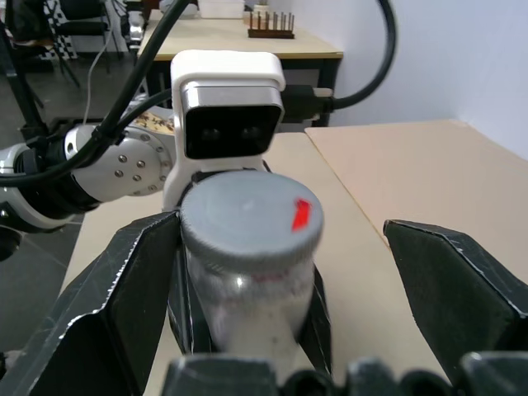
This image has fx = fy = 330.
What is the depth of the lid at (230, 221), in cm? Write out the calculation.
Actual size ≈ 4.2 cm
Opposite edges: (181, 221), (322, 221)
Size in pixels = 322 − 181 = 141 px
Depth = focal length × actual size ÷ size in pixels = 330 × 4.2 ÷ 141 = 9.8 cm
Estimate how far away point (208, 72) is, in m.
0.127
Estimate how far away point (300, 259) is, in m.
0.091
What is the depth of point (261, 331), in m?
0.101
